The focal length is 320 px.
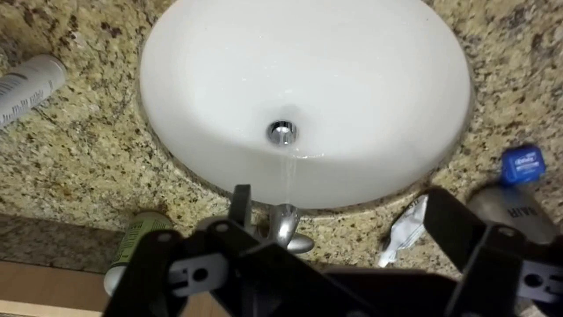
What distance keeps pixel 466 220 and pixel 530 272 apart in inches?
1.01

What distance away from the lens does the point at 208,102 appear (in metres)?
0.40

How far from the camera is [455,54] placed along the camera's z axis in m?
0.35

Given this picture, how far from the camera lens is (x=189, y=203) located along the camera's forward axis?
19.71 inches

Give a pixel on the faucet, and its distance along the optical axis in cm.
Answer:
(285,224), 42.5 cm

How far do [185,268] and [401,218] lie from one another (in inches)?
18.15

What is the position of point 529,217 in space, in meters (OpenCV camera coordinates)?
(0.316, 0.073, 0.411)

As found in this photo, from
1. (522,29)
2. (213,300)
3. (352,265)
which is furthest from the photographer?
(352,265)

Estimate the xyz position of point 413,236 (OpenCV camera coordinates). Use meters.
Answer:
(0.206, 0.120, 0.503)

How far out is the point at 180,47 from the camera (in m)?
0.36

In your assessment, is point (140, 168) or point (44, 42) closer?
point (44, 42)

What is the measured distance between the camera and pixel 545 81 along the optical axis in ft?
1.20

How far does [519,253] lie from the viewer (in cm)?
10.3

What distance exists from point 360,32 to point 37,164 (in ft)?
1.52

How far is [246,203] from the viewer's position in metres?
0.14

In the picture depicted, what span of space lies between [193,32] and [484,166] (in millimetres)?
411

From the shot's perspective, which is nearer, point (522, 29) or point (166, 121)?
point (522, 29)

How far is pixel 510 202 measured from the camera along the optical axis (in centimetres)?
43.1
